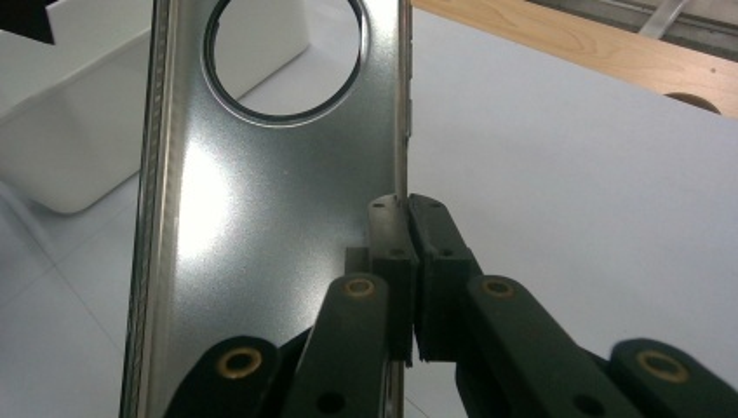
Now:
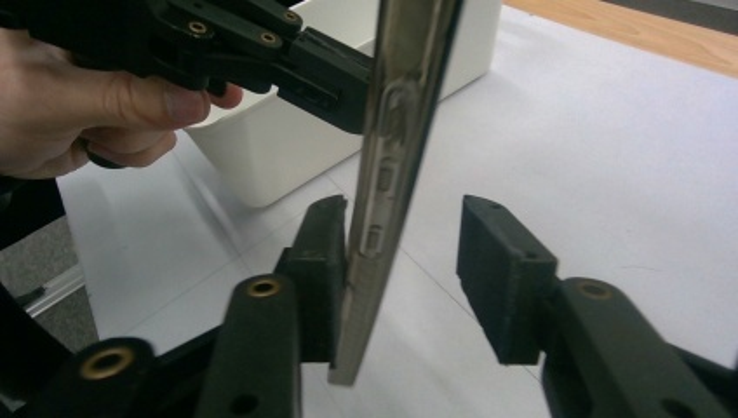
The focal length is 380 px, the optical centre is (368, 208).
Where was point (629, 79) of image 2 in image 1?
[429, 45]
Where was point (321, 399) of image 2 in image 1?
hidden
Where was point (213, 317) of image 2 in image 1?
[25, 334]
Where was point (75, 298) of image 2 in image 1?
out of view
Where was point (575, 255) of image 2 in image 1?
hidden
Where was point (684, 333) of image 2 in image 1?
hidden
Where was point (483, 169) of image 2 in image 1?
hidden
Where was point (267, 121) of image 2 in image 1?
[41, 125]
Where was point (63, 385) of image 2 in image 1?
on the gripper
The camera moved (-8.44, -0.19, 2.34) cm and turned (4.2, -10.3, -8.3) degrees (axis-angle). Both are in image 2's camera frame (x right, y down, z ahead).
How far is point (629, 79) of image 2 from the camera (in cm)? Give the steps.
In image 1: (429, 45)
Lens distortion: small
Without the rotation = (429, 45) rotated by (-4.2, 10.3, 8.3) degrees = (521, 85)
Shift in x = 521 - 629 = -108 px
Pixels from centre = 521 - 368 = 153 px
Depth = (focal length * move right - pixels from centre * move ahead) / shift = (380 * (-8.44) - 153 * 2.34) / (-108) = (-3207.2 - 358.02) / (-108) = -3565.22 / (-108) = 33.0 cm
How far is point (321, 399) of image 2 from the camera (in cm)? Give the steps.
In image 1: hidden, so can't triangulate
Depth: about 21.3 cm
